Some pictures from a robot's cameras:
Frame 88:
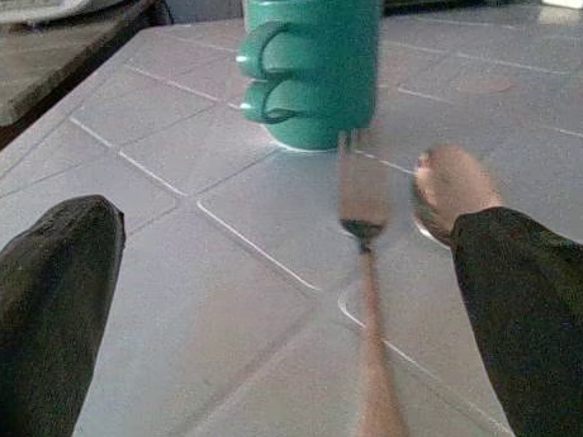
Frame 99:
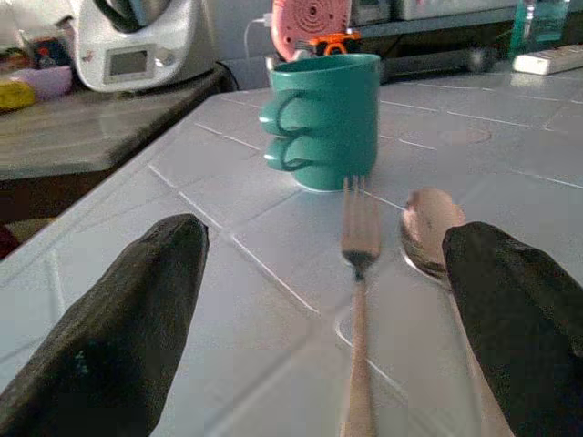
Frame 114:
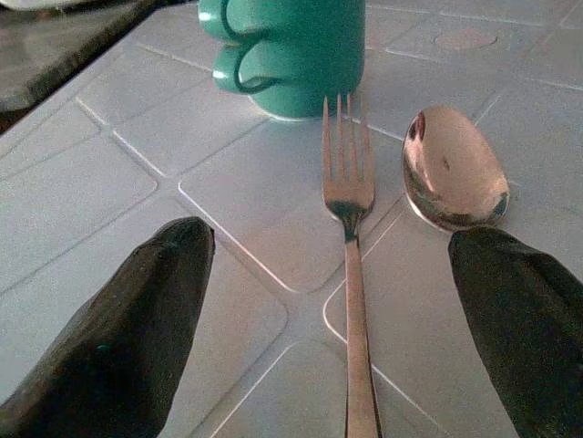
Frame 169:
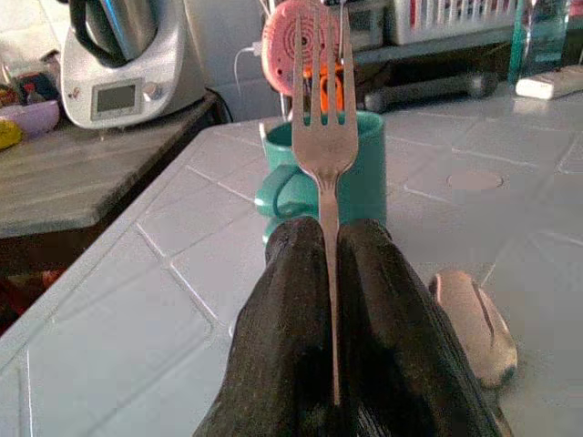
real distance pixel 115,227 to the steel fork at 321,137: 32.4 centimetres
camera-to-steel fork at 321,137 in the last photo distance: 12.7 centimetres
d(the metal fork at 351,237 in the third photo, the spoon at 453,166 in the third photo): 5.0 centimetres
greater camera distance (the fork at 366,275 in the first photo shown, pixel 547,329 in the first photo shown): The fork at 366,275 in the first photo shown
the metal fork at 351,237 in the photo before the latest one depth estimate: 14.5 centimetres
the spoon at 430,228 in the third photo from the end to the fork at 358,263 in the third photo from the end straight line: 4.4 centimetres
